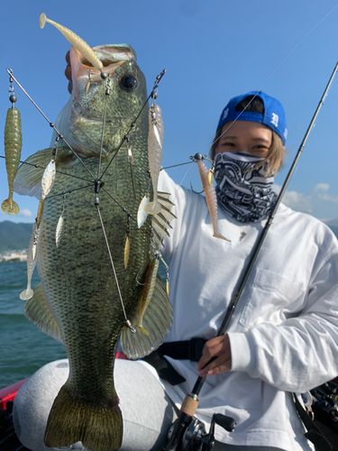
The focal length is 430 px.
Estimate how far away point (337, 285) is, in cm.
108.0
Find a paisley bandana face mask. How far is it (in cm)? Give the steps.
Pixel: (243, 187)
Edge pixels: (225, 151), (260, 220)
Apparent span = √((260 − 225)² + (220 − 151)²) = 77 px
Actual span ≈ 21.7 cm
Depth = focal length × actual span / apparent span = 430 × 21.7 / 77 = 121.2 cm
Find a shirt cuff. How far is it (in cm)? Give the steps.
Pixel: (242, 352)
Edge pixels: (236, 333), (247, 372)
Apparent span = √((247 − 236)² + (372 − 333)²) = 41 px
Actual span ≈ 9.4 cm
Depth = focal length × actual span / apparent span = 430 × 9.4 / 41 = 98.6 cm
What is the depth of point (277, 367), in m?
0.990
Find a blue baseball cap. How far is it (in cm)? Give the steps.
Pixel: (266, 118)
Edge pixels: (225, 107), (286, 120)
Apparent span = √((286 − 225)² + (120 − 107)²) = 62 px
Actual span ≈ 17.3 cm
Depth = focal length × actual span / apparent span = 430 × 17.3 / 62 = 120.0 cm
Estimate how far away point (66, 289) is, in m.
0.723
